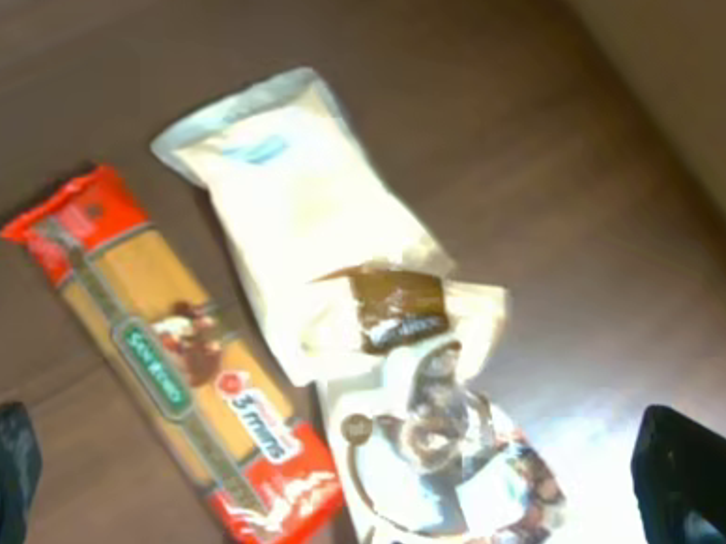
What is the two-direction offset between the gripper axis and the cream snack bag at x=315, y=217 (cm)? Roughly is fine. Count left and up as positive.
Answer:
[2, -13]
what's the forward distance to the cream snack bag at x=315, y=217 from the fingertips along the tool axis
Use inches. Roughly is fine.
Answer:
14
